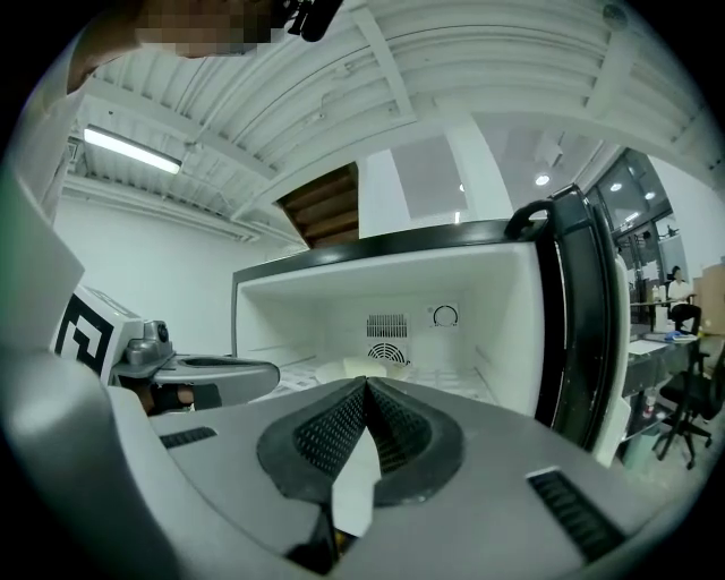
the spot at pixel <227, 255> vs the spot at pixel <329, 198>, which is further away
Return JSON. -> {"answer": "spot at pixel <227, 255>"}
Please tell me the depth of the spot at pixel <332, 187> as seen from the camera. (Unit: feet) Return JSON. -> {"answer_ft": 8.7}
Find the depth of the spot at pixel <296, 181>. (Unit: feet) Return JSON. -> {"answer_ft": 7.8}
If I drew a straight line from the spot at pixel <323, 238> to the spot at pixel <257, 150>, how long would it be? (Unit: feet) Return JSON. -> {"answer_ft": 7.1}
